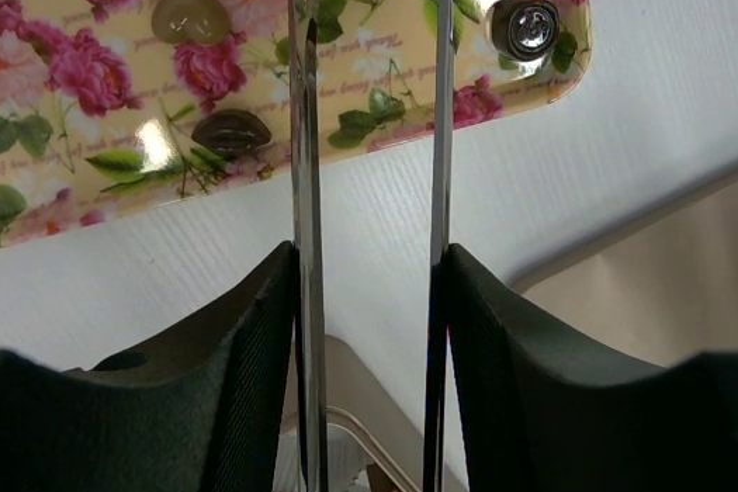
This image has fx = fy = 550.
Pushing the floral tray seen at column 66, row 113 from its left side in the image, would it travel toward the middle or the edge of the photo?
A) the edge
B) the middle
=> B
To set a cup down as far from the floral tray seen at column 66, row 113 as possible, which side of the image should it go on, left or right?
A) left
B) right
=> B
